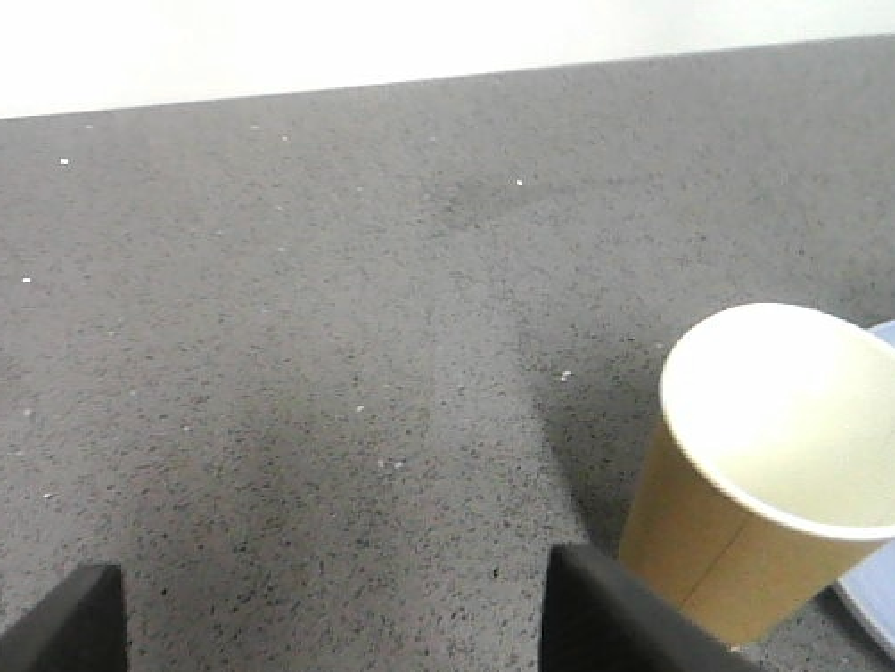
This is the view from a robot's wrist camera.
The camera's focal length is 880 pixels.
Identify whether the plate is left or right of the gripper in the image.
right

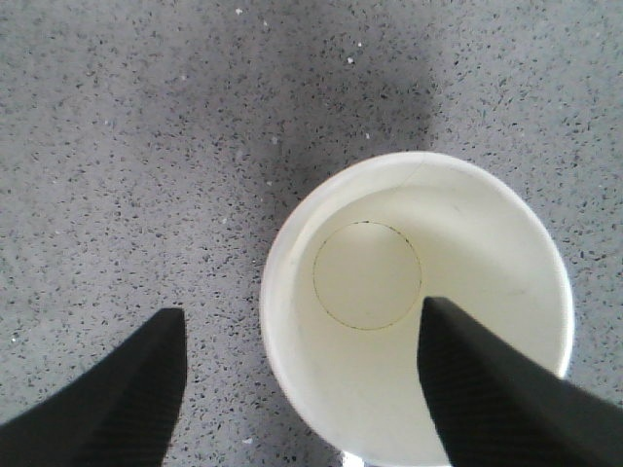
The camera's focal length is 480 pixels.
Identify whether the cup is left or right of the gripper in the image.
right

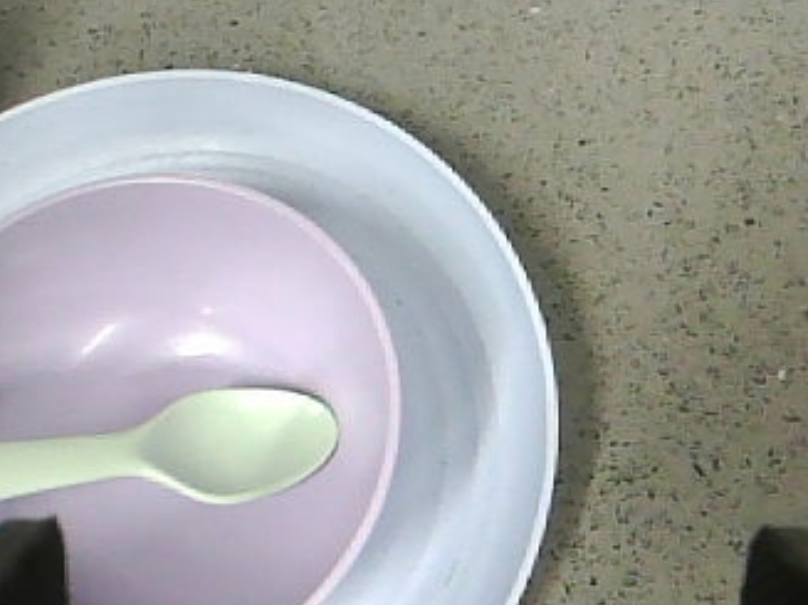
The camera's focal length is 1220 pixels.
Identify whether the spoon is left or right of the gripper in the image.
left

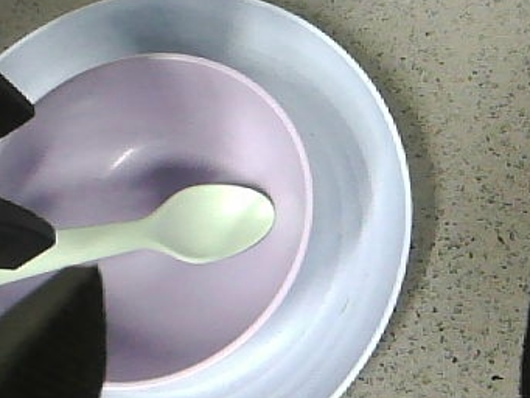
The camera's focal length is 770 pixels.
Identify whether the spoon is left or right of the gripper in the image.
left

